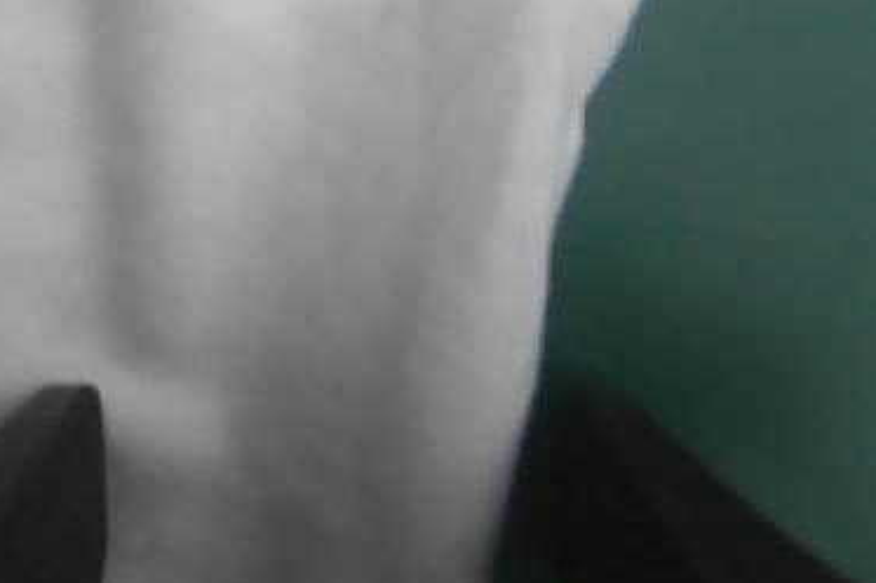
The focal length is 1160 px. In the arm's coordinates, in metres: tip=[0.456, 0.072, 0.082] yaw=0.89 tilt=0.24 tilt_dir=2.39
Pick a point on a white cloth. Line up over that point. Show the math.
White cloth: pixel (123, 22)
Spot straight below the gripper: (334, 471)
Gap right in the picture: about -0.023 m
Gap up in the picture: about 0.047 m
Picture right, in the arm's axes = (cos(yaw), sin(yaw)) = (cos(0.89), sin(0.89)) = (0.629, 0.777)
Picture up, in the arm's axes = (-sin(yaw), cos(yaw)) = (-0.777, 0.629)
Move = gap right * picture right + gap up * picture up = -0.023 * (0.629, 0.777) + 0.047 * (-0.777, 0.629) = (-0.051, 0.012) m
Target = tip + move = (0.456, 0.072) + (-0.051, 0.012) = (0.405, 0.084) m
Length of the move = sqrt((-0.051)^2 + 0.012^2) = 0.052 m
Lined up already (within 0.02 m)? 0.052 >= 0.02, so no
